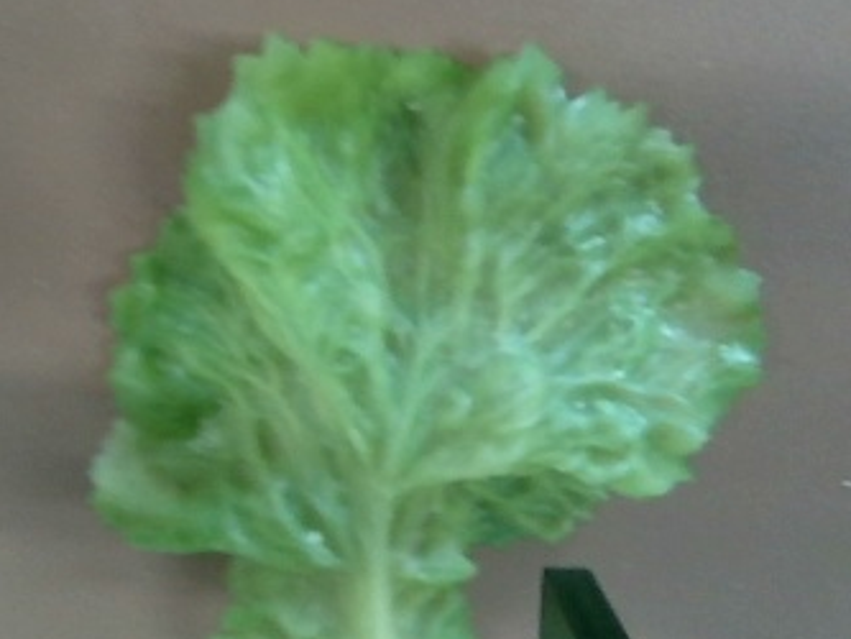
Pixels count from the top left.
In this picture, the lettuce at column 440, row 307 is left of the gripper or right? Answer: right
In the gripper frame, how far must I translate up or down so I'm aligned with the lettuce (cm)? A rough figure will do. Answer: 5 centimetres up
